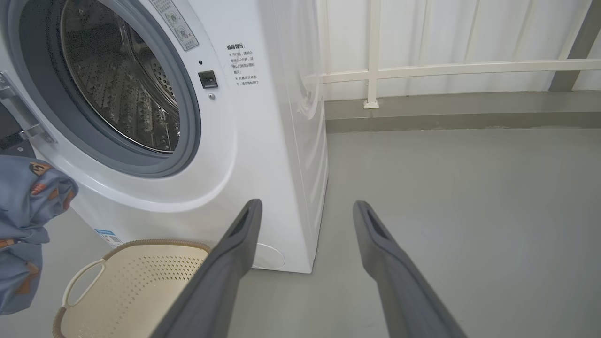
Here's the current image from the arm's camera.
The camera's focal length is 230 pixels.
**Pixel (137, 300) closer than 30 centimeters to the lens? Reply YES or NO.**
NO

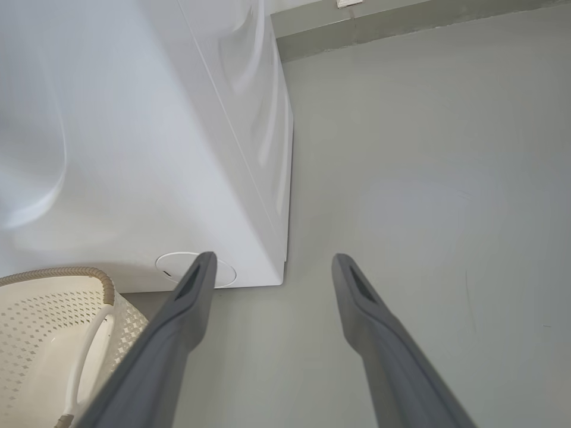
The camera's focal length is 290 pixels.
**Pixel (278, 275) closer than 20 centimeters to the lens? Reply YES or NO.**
NO

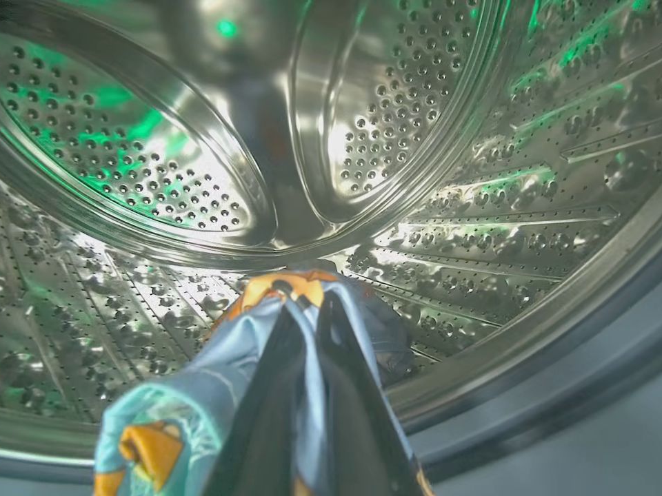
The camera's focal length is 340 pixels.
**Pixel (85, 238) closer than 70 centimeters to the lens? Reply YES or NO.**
YES

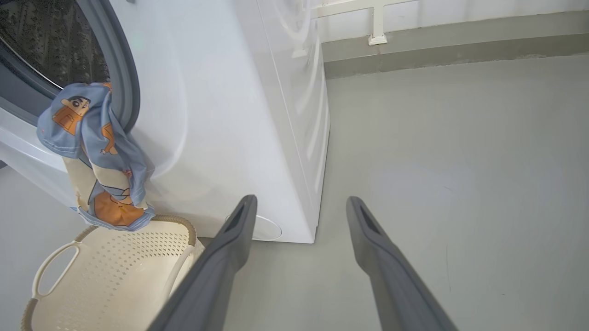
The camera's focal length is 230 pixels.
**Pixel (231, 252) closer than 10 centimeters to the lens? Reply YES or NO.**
YES

